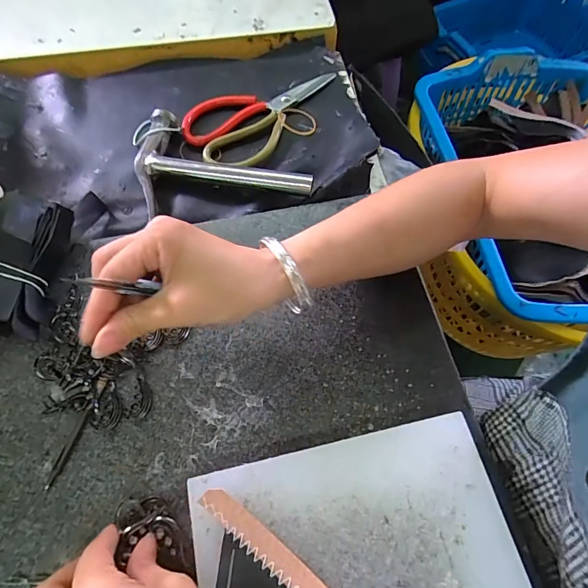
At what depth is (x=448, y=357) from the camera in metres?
0.328

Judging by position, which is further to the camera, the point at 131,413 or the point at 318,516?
the point at 131,413

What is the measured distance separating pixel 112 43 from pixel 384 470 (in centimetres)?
56.5

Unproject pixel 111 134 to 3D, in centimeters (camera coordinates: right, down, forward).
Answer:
(-20.7, -18.1, 44.9)

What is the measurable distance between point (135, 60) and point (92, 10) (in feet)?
0.352

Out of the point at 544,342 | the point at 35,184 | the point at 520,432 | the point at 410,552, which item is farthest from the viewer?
the point at 544,342

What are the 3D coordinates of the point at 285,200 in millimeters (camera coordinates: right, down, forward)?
(-9, -95, 400)

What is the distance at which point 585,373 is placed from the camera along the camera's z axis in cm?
25.9

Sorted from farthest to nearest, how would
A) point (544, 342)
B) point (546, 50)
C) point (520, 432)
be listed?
point (546, 50) > point (544, 342) > point (520, 432)

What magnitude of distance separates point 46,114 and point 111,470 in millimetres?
408

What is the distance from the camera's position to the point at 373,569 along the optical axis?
0.241 meters

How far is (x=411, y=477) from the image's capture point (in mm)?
264

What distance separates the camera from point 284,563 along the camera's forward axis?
0.779 feet

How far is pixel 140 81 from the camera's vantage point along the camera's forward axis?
1.592ft

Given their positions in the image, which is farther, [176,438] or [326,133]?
[326,133]

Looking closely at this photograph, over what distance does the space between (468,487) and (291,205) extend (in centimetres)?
28.4

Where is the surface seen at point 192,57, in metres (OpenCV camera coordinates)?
(-0.126, -0.295, 0.491)

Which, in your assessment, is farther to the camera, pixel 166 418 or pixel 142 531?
pixel 166 418

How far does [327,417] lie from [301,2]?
0.533m

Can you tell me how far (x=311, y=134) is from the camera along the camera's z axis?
446 millimetres

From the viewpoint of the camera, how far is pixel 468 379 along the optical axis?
1.565 ft

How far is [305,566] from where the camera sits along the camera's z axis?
0.237 metres

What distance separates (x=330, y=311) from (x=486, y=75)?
725 mm
